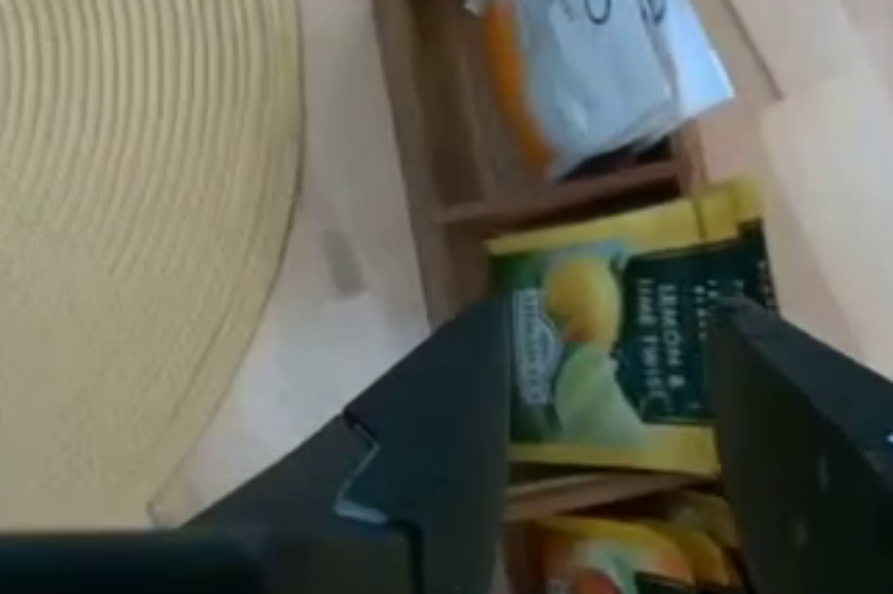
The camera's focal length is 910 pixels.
**Question:** if the hand moves 0.1 m straight ahead, does it still fall short of the brown wooden compartment box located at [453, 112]
**Answer:** yes

**Question:** In which lateral direction, left or right, does the brown wooden compartment box sit relative to the gripper?
**Answer:** left

